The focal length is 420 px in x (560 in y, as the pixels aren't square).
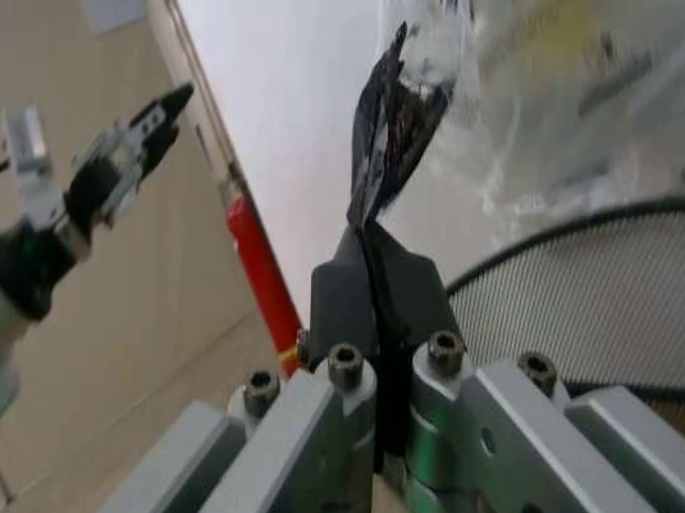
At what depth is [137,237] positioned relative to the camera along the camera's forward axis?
1.904 m

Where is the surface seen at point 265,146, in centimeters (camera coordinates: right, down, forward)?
(-17.1, -18.2, 90.2)

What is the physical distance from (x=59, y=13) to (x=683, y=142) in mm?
2420

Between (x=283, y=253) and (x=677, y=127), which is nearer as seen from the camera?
(x=677, y=127)

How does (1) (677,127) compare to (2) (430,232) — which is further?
(2) (430,232)

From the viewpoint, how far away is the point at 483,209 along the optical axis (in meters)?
0.552

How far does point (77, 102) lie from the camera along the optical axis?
1.930 metres

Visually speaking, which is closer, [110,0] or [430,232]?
[430,232]

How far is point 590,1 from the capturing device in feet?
1.213

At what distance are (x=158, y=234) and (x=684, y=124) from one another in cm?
199.2

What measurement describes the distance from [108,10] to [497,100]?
223.7 centimetres

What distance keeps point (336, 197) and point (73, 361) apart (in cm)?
146.6

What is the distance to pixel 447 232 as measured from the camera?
0.611m

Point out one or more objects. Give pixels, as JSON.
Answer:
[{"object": "black scrap", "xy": [387, 127]}]

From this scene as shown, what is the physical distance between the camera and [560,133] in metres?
0.445

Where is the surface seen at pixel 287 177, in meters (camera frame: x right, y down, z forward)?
(-0.119, -0.127, 0.876)

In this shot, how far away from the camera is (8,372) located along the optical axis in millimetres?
304

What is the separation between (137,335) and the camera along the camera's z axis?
178.6cm
